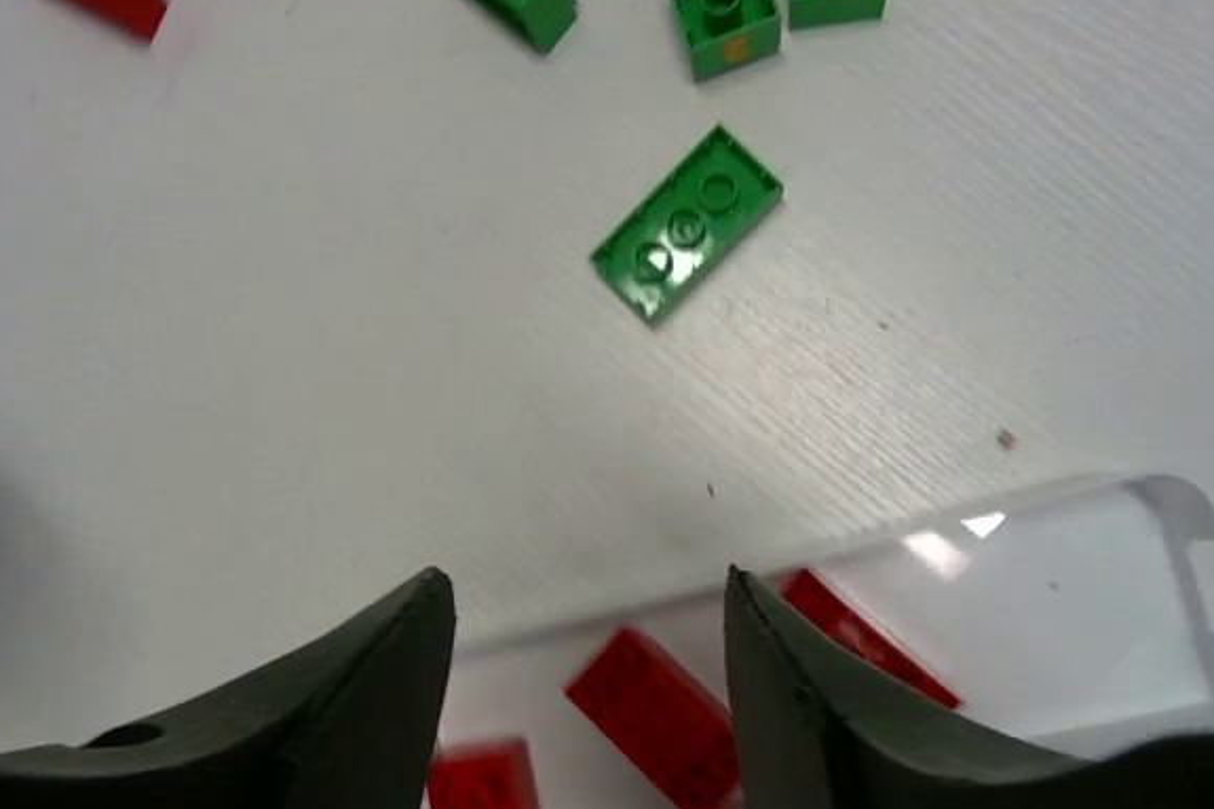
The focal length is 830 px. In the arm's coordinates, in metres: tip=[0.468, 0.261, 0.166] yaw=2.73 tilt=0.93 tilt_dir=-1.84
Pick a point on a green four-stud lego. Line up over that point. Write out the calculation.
Green four-stud lego: at (522, 13)
Spot straight below the gripper: (679, 556)
Error right in the picture ≈ -0.049 m
Error up in the picture ≈ 0.180 m
Picture right, in the arm's axes = (cos(yaw), sin(yaw)) = (cos(2.73), sin(2.73)) = (-0.916, 0.400)
Picture up, in the arm's axes = (-sin(yaw), cos(yaw)) = (-0.400, -0.916)
Move = error right · picture right + error up · picture up = -0.049 · (-0.916, 0.400) + 0.180 · (-0.400, -0.916) = (-0.027, -0.184) m
New position = tip + move = (0.468, 0.261) + (-0.027, -0.184) = (0.441, 0.077) m
Distance to move = √((-0.027)² + (-0.184)²) = 0.186 m
Already lined up (within 0.02 m)? 0.186 ≥ 0.02, so no
